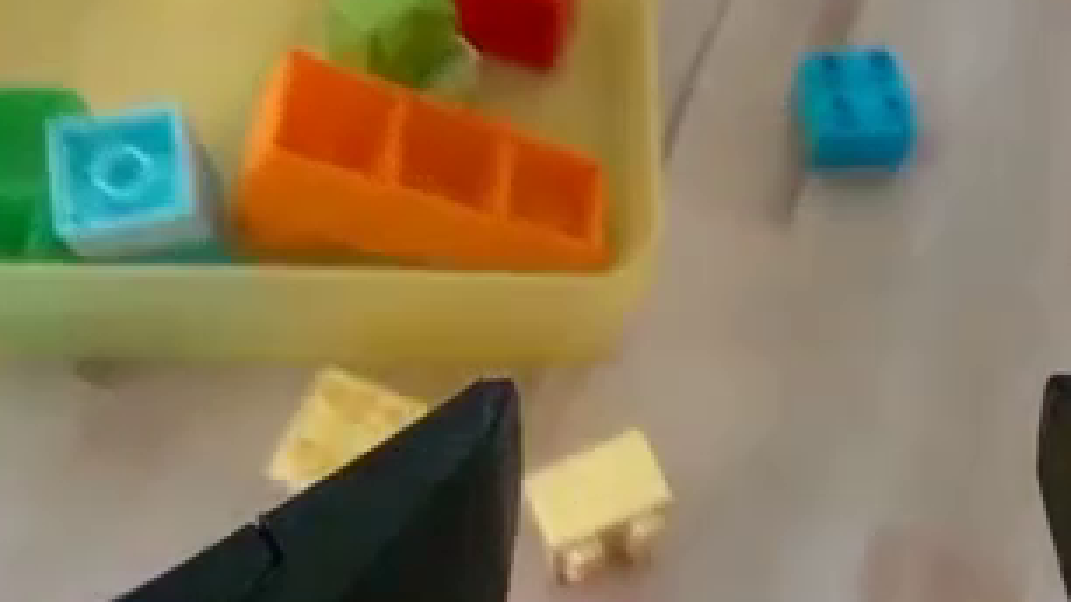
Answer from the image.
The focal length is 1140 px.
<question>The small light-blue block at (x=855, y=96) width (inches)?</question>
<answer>1.4 inches</answer>
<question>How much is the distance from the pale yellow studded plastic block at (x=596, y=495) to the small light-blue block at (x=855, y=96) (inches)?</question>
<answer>6.0 inches</answer>
